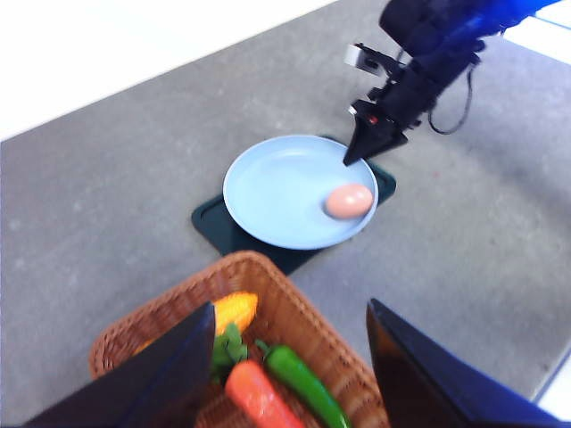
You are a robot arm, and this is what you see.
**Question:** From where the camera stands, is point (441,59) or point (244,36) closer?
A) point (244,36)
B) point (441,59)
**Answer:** B

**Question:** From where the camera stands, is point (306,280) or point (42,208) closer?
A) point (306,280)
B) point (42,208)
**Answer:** A

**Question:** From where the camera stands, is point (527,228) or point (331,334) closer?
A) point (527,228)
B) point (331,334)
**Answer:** B

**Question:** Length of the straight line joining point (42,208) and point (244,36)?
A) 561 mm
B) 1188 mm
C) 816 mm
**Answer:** A

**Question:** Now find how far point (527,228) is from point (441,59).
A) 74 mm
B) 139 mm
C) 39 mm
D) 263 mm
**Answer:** D

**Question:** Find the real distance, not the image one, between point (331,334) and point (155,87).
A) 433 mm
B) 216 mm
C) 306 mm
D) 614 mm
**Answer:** D

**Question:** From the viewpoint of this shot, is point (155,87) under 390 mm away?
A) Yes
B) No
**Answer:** B

